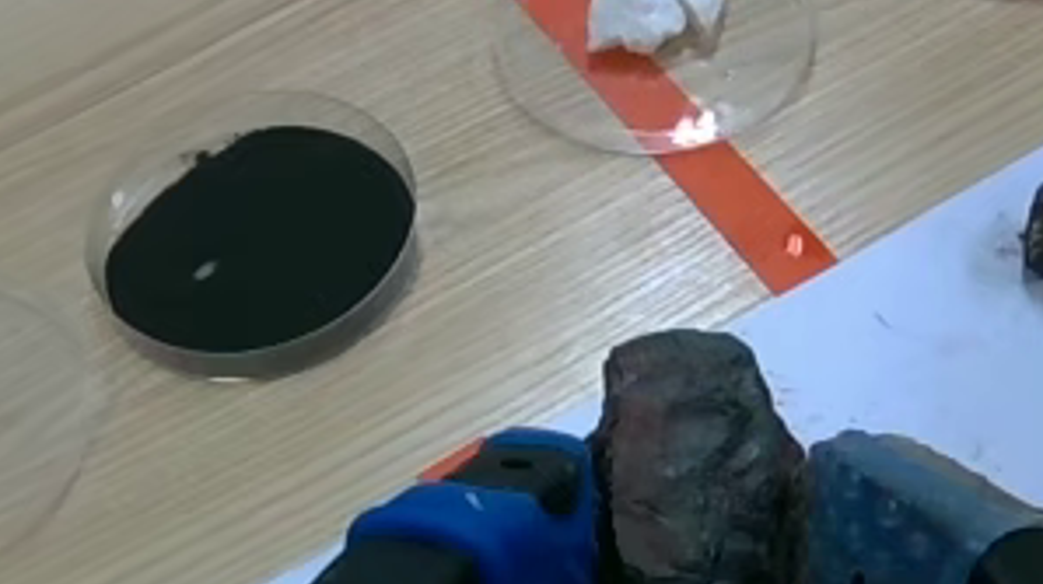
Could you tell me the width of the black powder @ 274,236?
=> Something like 79 mm.
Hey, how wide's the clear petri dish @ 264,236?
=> It's about 90 mm across.
